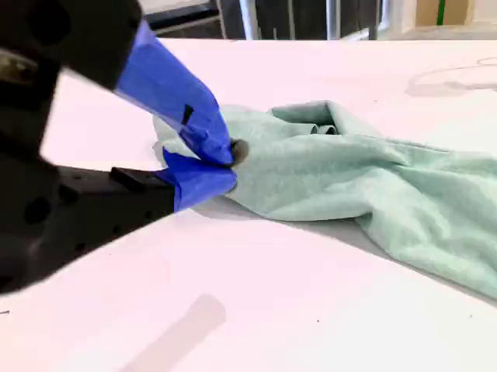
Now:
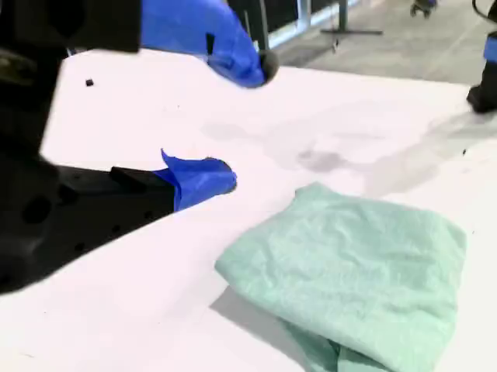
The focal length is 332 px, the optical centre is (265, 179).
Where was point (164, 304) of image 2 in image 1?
[100, 258]
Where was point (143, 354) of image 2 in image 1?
[46, 316]
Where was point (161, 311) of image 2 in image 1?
[94, 265]
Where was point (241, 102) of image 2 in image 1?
[255, 85]
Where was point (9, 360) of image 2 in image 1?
out of view
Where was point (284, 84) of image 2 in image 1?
[305, 73]
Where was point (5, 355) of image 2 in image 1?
out of view
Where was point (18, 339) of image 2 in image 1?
out of view
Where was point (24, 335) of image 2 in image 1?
out of view
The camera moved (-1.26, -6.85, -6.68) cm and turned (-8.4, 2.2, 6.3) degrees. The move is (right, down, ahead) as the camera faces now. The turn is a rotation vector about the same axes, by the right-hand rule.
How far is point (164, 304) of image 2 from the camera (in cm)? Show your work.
Match in image 1: (100, 258)
Lens distortion: too large to triangulate
Estimated depth ≈ 23.3 cm
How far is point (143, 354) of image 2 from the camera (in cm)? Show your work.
Match in image 1: (46, 316)
Lens distortion: too large to triangulate
Estimated depth ≈ 21.0 cm
